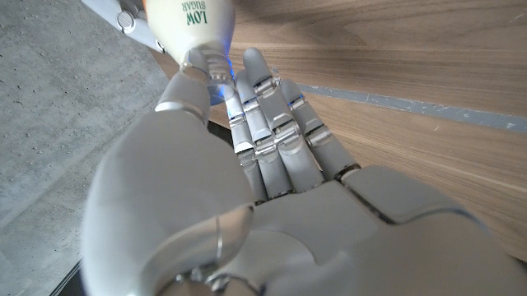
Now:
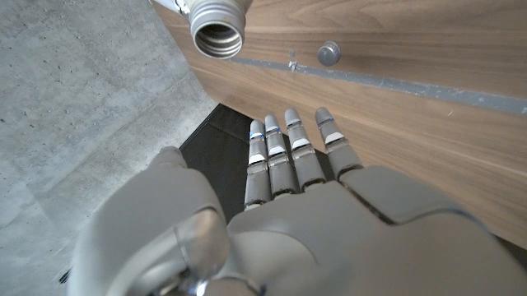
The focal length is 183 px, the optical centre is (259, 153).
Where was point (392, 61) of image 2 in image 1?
[377, 77]
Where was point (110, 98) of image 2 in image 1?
[81, 117]
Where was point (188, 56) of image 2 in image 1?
[167, 71]
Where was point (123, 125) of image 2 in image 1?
[97, 146]
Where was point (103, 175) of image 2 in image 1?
[73, 202]
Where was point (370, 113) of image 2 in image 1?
[357, 128]
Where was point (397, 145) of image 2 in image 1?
[385, 159]
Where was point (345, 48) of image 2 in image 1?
[329, 64]
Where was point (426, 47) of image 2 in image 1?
[411, 64]
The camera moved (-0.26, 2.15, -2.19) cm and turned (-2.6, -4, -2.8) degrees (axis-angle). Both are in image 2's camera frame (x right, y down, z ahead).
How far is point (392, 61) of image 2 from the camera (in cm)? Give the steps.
Match in image 1: (377, 77)
Lens distortion: small, but non-square pixels can throw off triangulation
Depth ~ 26.7 cm
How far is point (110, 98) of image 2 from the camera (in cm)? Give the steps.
Match in image 1: (81, 117)
Lens distortion: small
With the camera's turn undone = (81, 117) rotated by (2.6, 4, 2.8) degrees = (105, 103)
Shift in x = 105 - 110 = -5 px, too small to triangulate
Depth ~ 71.3 cm
